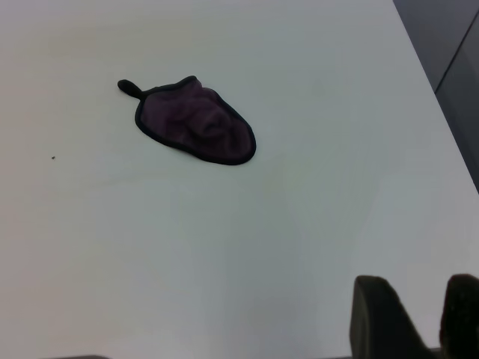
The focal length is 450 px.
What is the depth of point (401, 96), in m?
0.657
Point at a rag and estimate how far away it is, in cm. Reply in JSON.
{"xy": [194, 123], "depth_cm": 58.9}
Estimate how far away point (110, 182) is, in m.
0.562
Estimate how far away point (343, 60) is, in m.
0.695
